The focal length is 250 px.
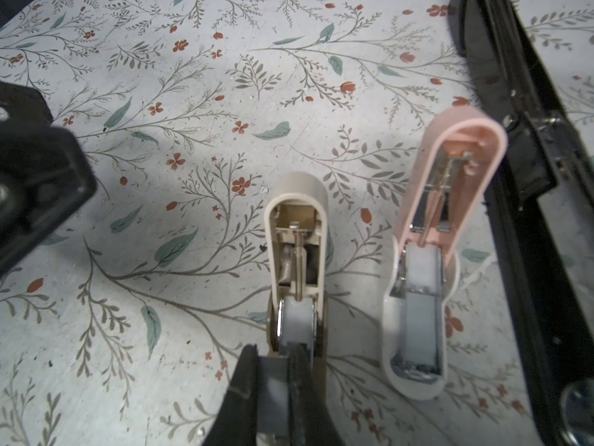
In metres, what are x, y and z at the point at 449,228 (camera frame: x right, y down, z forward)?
(0.065, 0.002, 0.115)

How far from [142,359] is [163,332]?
1.6 centimetres

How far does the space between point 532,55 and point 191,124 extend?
0.23 m

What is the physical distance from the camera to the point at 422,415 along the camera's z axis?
11.8cm

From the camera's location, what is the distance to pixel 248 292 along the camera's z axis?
5.58 inches

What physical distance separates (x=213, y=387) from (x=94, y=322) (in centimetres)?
8.3

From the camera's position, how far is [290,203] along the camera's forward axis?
0.09 metres

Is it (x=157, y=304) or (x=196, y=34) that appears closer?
(x=157, y=304)

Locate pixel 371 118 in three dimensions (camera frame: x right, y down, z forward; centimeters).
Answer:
(5.2, -7.1, 18.3)

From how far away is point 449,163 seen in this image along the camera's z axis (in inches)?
3.83

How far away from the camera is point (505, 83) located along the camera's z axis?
15.1cm

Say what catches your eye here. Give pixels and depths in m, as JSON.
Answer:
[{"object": "open pink stapler", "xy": [443, 231], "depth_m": 0.117}, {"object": "long black stapler", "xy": [548, 193], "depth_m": 0.127}, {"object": "open cream stapler", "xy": [295, 247], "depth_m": 0.096}]

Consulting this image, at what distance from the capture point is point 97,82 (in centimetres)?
22.7

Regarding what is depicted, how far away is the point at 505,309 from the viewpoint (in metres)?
0.13

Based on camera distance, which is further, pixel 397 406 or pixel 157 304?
pixel 157 304

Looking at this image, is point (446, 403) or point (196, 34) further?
point (196, 34)

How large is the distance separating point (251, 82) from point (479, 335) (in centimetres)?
21.9

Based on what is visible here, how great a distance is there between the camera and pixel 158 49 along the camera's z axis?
23.7cm
